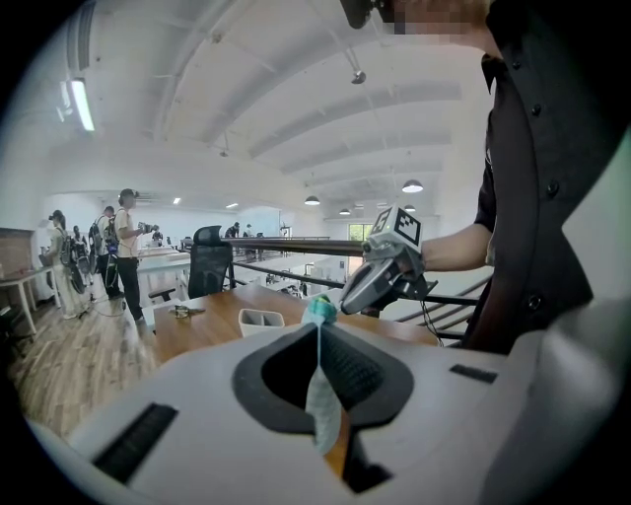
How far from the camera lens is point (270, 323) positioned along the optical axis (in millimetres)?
447

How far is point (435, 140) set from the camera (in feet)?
8.567

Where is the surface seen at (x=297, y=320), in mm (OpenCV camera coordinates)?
(-70, 265, 523)

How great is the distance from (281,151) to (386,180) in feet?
12.032

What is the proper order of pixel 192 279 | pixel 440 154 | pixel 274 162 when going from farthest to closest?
pixel 274 162
pixel 440 154
pixel 192 279

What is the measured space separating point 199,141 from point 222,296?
14.023 feet

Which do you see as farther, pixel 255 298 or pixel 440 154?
pixel 440 154

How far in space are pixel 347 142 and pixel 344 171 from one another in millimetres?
1265

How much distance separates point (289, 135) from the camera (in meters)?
3.126

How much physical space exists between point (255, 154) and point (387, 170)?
407.3 cm

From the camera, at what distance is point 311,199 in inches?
183.16

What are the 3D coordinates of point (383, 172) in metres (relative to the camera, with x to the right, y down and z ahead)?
(2.143, -2.478, 4.191)

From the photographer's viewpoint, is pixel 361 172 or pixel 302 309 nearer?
pixel 302 309

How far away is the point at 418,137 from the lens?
275.9 centimetres

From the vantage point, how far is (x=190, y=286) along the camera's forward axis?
3.480ft

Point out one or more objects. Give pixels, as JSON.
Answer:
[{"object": "fabric", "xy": [322, 395]}]

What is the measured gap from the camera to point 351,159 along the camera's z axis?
13.167 ft

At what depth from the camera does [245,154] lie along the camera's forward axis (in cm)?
372.5
